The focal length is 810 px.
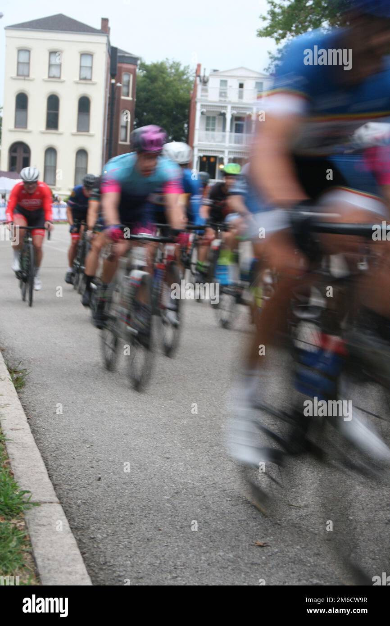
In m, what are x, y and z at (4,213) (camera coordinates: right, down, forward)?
(-8.95, -4.66, 37.78)

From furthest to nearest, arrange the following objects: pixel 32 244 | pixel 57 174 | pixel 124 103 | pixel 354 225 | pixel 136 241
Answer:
pixel 124 103 > pixel 57 174 > pixel 32 244 > pixel 136 241 > pixel 354 225

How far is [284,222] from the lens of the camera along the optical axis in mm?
2812

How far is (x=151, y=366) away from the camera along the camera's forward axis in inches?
244

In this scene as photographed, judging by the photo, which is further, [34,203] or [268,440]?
[34,203]

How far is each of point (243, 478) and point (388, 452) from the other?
1.02m

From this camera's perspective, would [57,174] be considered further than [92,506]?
Yes

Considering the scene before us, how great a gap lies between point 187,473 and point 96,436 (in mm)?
883

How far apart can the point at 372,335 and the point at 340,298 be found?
7.1 inches

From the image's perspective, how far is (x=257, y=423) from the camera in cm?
320

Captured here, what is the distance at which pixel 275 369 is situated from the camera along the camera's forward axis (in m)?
3.11

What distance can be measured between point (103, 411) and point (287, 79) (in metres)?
3.24

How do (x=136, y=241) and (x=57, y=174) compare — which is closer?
(x=136, y=241)

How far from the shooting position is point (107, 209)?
6.71 meters

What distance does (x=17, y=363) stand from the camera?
7.12 metres

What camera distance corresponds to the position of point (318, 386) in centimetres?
281

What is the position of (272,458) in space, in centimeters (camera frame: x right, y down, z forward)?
(30, 57, 316)

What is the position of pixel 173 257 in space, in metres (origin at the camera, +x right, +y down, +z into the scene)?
(-0.21, -0.54, 7.83)

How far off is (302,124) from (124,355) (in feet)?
15.8

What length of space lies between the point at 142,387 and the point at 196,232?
551 centimetres

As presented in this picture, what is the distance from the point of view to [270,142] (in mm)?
2918

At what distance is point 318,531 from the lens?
11.6 ft

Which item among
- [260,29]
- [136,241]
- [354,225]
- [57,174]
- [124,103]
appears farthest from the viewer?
[124,103]
